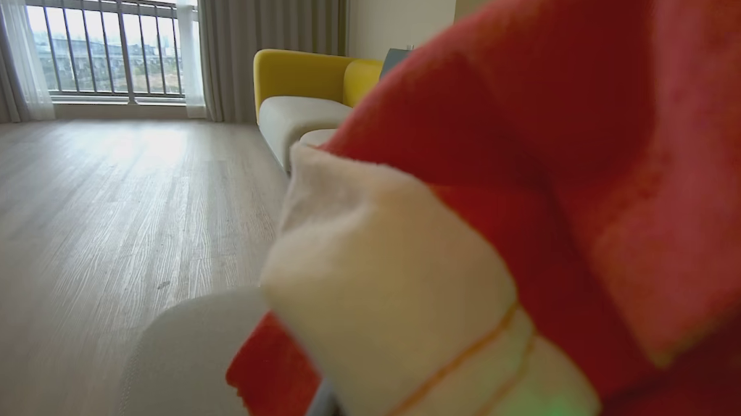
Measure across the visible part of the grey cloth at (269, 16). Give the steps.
Real size ≈ 129.5 cm
Opposite edges: (200, 20), (343, 13)
Apparent size = √((343 − 200)² + (20 − 13)²) = 143 px
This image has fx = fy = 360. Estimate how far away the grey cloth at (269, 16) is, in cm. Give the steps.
Distance = focal length × real size / apparent size = 360 × 129.5 / 143 = 326.0 cm
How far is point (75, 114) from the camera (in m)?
2.85
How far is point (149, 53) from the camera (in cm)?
309.0
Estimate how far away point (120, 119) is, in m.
2.94
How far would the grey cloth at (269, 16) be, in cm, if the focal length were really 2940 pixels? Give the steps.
Distance = focal length × real size / apparent size = 2940 × 129.5 / 143 = 2662.4 cm
